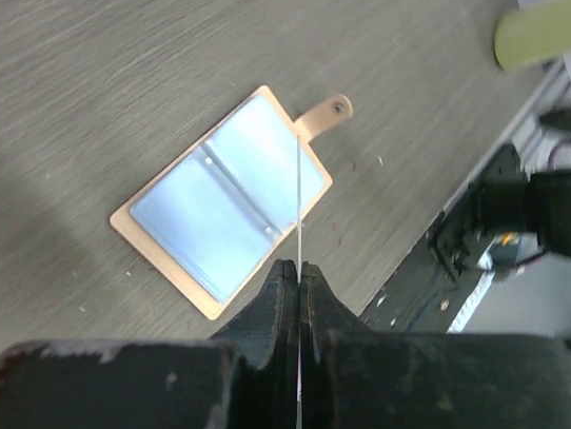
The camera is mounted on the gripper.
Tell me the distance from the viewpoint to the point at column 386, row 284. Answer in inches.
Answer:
16.0 inches
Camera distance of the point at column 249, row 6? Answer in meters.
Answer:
0.329 meters
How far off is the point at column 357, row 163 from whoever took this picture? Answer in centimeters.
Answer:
38.7 centimeters
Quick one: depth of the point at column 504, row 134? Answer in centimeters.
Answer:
51.8 centimeters
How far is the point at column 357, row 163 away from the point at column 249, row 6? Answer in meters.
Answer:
0.163 meters
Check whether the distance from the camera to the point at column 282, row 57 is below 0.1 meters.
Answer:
no
